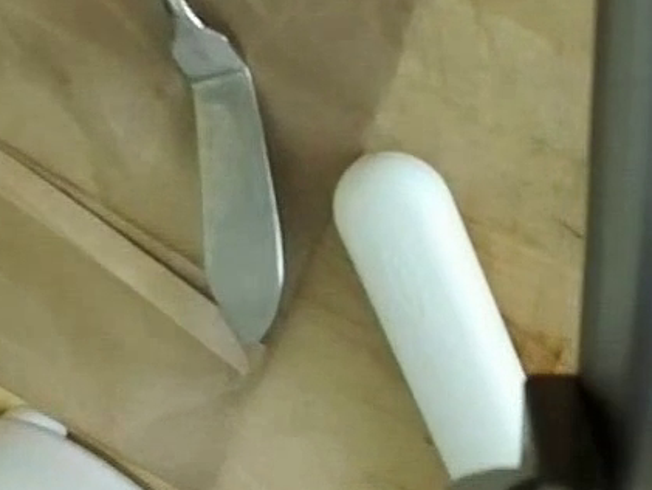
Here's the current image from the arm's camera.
Q: As seen in the photo, which lies farther from the camera: the surface at (x=50, y=413) or the surface at (x=576, y=416)?
A: The surface at (x=50, y=413).
Q: How far back from the lens is the surface at (x=152, y=360)?
A: Around 334 mm.
Q: Guess how far the surface at (x=133, y=185) is from the lens.
A: Around 308 mm.
Q: Camera-to-surface at (x=126, y=473) range?
A: Around 363 mm.
Q: Where along the depth axis is the surface at (x=178, y=69), counting from the camera?
A: Around 285 mm.
Q: How far do you reckon the surface at (x=152, y=360) is from the surface at (x=133, y=185)?
A: Around 56 mm.
